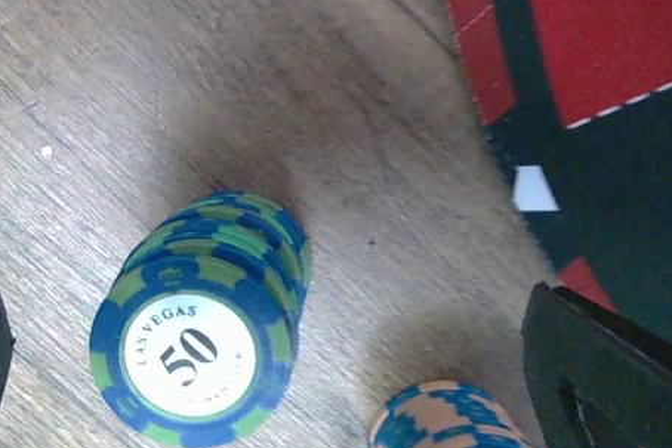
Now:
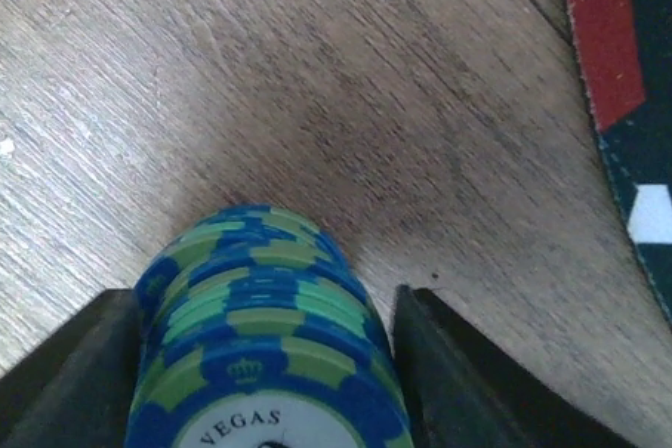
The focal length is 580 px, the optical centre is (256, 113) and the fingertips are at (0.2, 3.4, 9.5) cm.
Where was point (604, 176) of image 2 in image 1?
[494, 161]
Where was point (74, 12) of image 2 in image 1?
[97, 50]
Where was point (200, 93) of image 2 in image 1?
[189, 107]
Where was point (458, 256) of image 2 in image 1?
[389, 226]
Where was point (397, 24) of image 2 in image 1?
[332, 52]
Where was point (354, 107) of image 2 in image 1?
[304, 114]
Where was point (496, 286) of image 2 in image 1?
[420, 250]
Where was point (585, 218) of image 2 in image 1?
[483, 194]
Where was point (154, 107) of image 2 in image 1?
[156, 118]
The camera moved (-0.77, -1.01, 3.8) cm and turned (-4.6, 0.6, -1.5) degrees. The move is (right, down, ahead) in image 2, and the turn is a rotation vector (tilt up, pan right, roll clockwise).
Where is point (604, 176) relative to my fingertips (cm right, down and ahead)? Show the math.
Same point in image 1: (494, 161)
Lens distortion: small
Corrected for the turn = (494, 161) rotated by (4.6, -0.6, 1.5) degrees = (485, 120)
Parallax in x = 485 − 604 = -119 px
Pixels from centre = 485 − 256 = 229 px
Depth = (focal length × move right − pixels from centre × move ahead) ÷ parallax = (580 × (-0.77) − 229 × 3.8) ÷ (-119) = (-446.6 − 870.2) ÷ (-119) = -1316.8 ÷ (-119) = 11.1 cm
Right of the camera = (x − centre x) × depth ÷ focal length = (604 − 256) × 11.1 ÷ 580 = 6.7 cm
Down from the camera = (y − centre y) × depth ÷ focal length = (176 − 113) × 11.1 ÷ 580 = 1.2 cm
Offset = (right, down, depth) − fingertips = (6.7, 1.2, 11.1) − (0.2, 3.4, 9.5) = (6.5, -2.2, 1.6) cm
Between the fingers? no
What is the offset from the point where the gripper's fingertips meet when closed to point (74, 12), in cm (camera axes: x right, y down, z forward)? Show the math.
Same point in image 1: (97, 50)
Lens distortion: small
Corrected for the turn = (97, 50) rotated by (4.6, -0.6, 1.5) degrees = (91, -2)
Parallax in x = 91 − 74 = 17 px
Pixels from centre = 91 − 256 = -165 px
Depth = (focal length × move right − pixels from centre × move ahead) ÷ parallax = (580 × (-0.77) − (-165) × 3.8) ÷ 17 = (-446.6 − (-627)) ÷ 17 = 180.4 ÷ 17 = 10.6 cm
Right of the camera = (x − centre x) × depth ÷ focal length = (74 − 256) × 10.6 ÷ 580 = -3.3 cm
Down from the camera = (y − centre y) × depth ÷ focal length = (12 − 113) × 10.6 ÷ 580 = -1.8 cm
Offset = (right, down, depth) − fingertips = (-3.3, -1.8, 10.6) − (0.2, 3.4, 9.5) = (-3.5, -5.2, 1.1) cm
Between the fingers? no
